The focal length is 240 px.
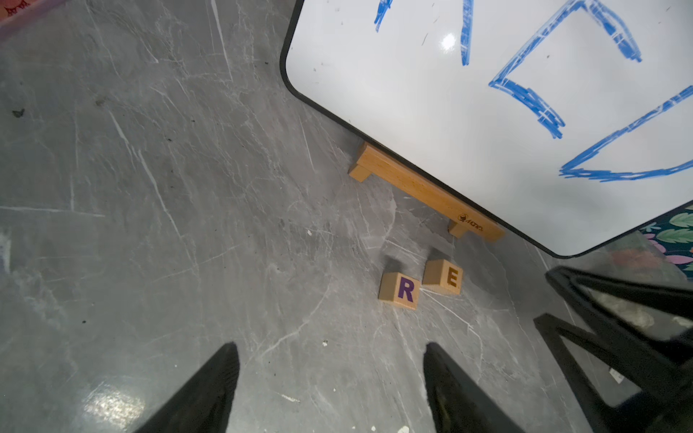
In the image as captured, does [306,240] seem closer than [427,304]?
Yes

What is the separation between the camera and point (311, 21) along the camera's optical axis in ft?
0.62

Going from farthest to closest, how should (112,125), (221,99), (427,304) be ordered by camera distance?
(427,304) > (221,99) > (112,125)

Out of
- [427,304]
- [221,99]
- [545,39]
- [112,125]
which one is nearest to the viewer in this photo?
[545,39]

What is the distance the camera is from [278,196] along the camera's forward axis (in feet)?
0.84

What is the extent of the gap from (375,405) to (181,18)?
1.410 ft

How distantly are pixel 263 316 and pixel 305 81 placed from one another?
8.06 inches

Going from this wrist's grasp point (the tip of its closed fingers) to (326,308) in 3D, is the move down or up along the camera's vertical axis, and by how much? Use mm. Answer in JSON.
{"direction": "down", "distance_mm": 36}

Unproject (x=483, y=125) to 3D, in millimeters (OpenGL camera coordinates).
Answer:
(137, 80, -223)

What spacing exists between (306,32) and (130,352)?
0.894 ft

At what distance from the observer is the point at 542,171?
0.24 meters

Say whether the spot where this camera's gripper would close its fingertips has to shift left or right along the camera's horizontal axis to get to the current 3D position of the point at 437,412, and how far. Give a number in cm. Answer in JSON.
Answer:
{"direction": "right", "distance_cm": 3.6}

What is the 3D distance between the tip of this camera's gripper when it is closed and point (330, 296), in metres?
0.16

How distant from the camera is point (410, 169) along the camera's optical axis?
0.820 ft

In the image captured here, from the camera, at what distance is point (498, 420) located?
0.197 feet

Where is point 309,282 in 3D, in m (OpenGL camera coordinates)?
(-0.026, -0.061, -0.246)

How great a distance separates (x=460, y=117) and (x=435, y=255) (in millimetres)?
160

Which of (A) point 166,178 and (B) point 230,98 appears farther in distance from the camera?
(B) point 230,98

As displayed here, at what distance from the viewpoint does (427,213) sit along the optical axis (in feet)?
1.06

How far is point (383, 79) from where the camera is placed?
0.21 m

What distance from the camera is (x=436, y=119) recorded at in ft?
0.74

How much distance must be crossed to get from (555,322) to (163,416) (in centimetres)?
24.4

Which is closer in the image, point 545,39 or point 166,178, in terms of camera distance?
point 545,39

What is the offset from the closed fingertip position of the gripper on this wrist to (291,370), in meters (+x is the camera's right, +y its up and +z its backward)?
(-0.040, -0.080, -0.127)

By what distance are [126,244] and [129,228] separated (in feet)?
0.04

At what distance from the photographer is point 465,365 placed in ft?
0.95

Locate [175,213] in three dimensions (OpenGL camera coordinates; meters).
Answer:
(-0.143, 0.004, -0.217)
